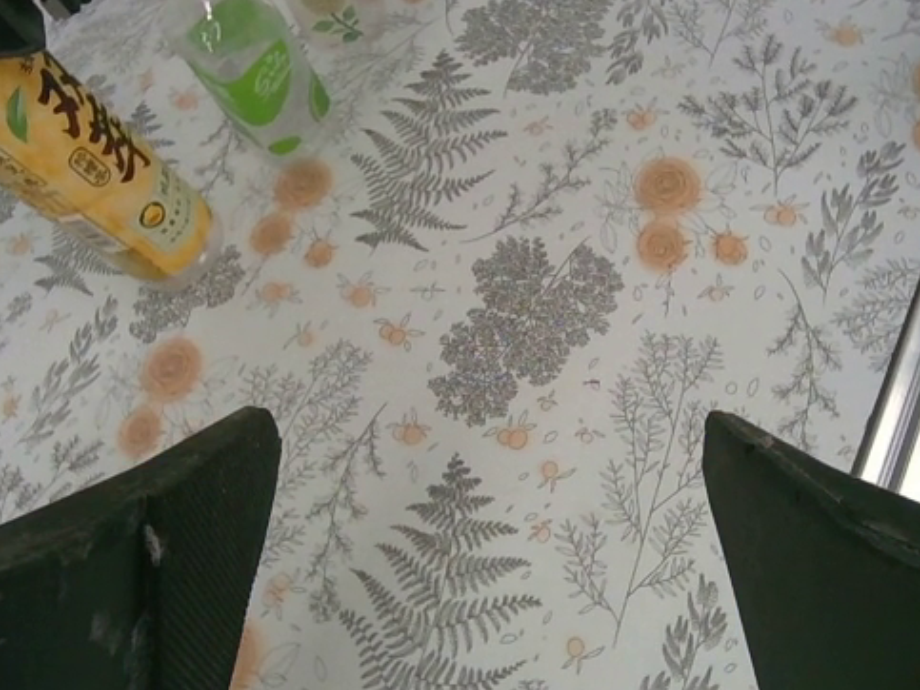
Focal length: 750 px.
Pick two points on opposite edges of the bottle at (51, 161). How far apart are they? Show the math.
Physical span ≈ 6.0 cm
Endpoints: (25, 200), (95, 98)
Span in pixels = √((95 − 25)² + (200 − 98)²) = 124 px
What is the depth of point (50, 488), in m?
0.45
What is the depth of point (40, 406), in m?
0.47
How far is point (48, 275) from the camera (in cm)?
51.0
